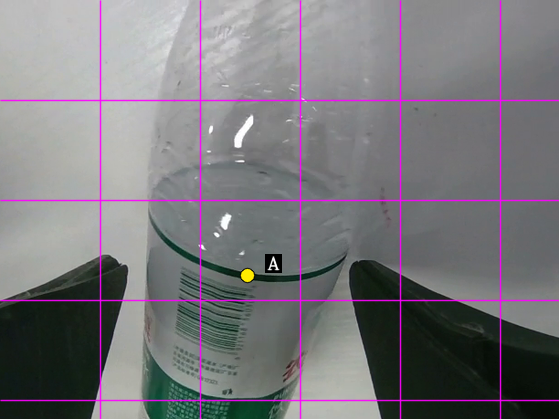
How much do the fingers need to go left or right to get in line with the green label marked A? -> right: 4 mm
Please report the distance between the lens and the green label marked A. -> 117 mm
